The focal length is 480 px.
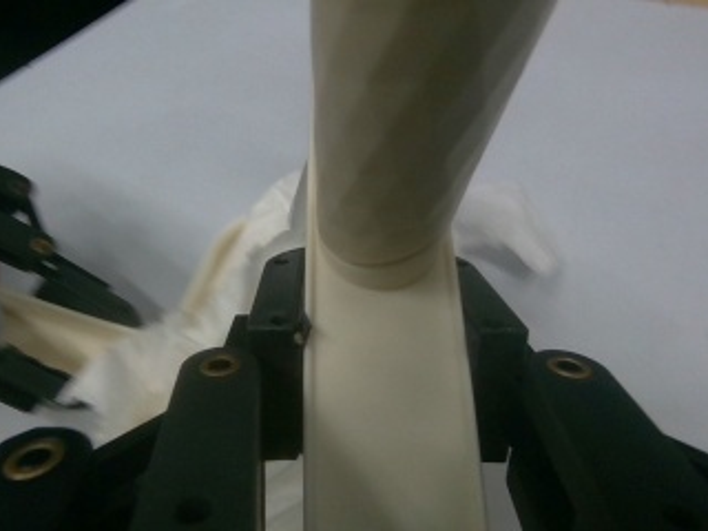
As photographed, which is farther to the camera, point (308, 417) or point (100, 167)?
point (100, 167)

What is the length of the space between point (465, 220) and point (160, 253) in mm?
151

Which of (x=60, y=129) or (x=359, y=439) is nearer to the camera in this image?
(x=359, y=439)

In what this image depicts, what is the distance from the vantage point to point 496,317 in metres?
0.084

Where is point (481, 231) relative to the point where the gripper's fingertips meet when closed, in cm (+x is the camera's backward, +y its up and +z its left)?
(-10.8, 2.2, -5.6)

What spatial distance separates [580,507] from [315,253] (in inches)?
2.26

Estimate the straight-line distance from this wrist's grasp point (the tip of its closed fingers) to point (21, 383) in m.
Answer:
0.117

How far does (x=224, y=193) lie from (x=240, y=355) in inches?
7.94

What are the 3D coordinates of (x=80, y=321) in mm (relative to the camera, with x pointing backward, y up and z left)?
(-177, -22, 105)

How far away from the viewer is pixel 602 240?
220 millimetres

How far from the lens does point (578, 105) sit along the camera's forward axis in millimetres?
280

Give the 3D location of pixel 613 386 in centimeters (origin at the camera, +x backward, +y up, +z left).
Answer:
(-7.0, -1.7, -3.6)

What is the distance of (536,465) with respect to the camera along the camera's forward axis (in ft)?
0.229

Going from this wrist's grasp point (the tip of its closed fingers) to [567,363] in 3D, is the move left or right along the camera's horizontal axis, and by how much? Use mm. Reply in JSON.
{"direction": "right", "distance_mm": 32}

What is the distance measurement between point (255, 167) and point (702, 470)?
245mm

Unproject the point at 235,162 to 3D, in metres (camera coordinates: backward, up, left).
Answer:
(-0.275, 0.060, 0.069)

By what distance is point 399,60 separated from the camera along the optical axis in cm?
4.8

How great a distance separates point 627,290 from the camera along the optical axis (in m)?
0.204

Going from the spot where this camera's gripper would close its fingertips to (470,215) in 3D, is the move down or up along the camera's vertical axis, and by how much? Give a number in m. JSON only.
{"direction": "up", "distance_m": 0.029}

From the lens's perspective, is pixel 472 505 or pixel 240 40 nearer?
pixel 472 505

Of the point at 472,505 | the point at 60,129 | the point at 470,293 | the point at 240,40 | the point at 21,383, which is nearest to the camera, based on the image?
the point at 472,505

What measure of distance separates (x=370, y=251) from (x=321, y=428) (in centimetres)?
2.9

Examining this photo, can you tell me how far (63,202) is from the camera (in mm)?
269

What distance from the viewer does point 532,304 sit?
8.06 inches

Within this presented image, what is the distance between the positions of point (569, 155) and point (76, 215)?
27.1 centimetres

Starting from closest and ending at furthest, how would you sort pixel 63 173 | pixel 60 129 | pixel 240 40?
pixel 63 173, pixel 60 129, pixel 240 40

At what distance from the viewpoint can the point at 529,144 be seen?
26.4 centimetres
